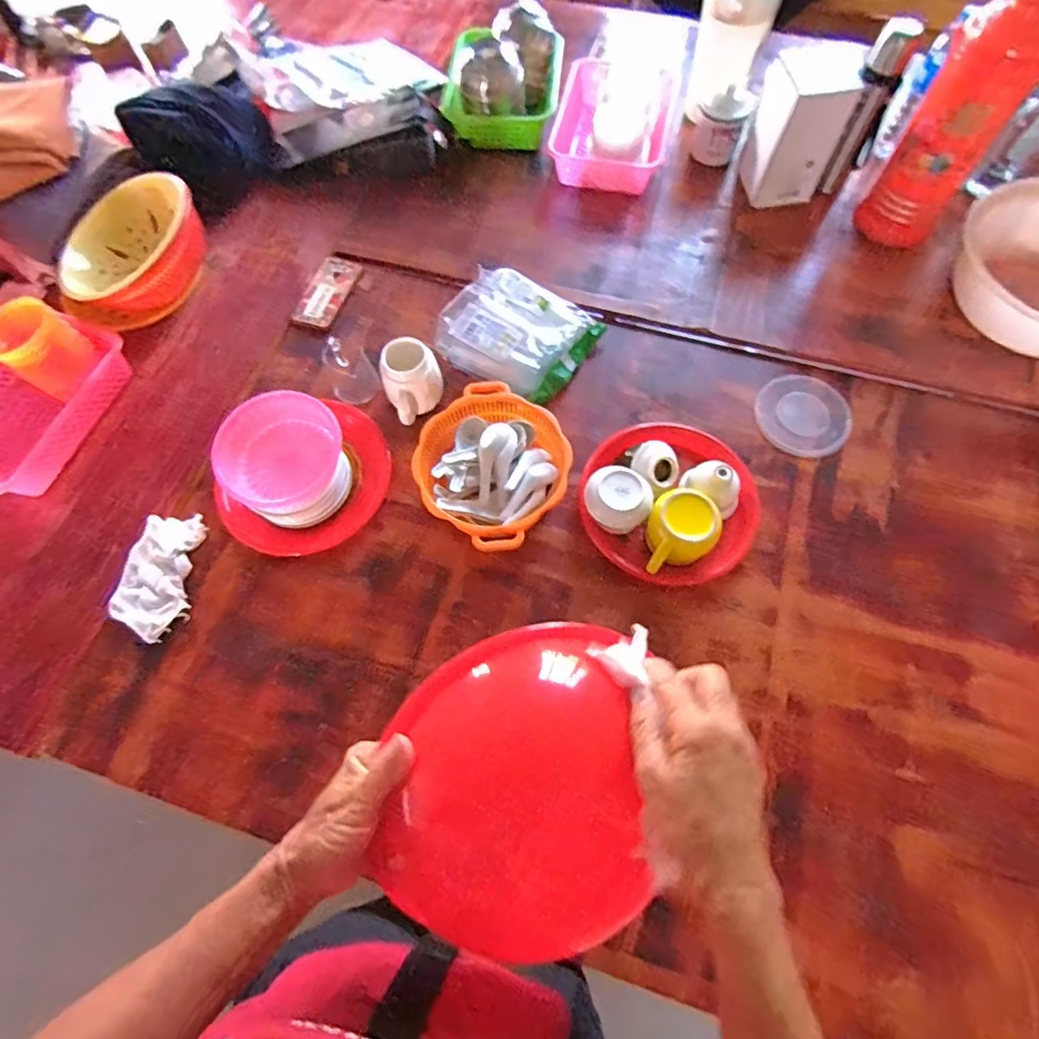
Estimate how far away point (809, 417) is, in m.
0.86
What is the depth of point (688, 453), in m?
0.74
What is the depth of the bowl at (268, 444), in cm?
77.0
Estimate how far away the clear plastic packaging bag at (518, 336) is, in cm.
91.2
